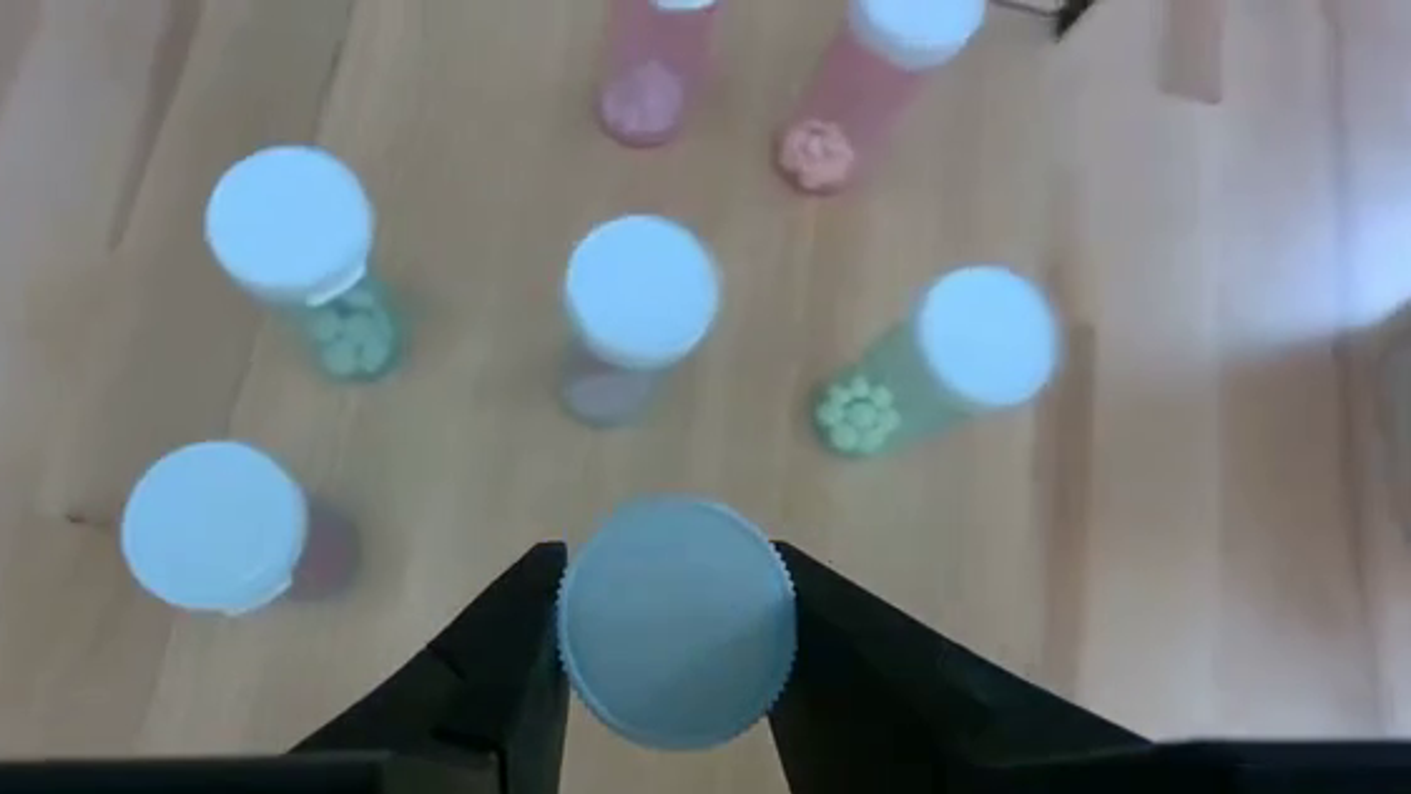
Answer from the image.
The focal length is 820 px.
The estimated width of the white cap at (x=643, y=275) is 1.0 in.
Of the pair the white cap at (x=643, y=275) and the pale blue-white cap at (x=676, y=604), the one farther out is the white cap.
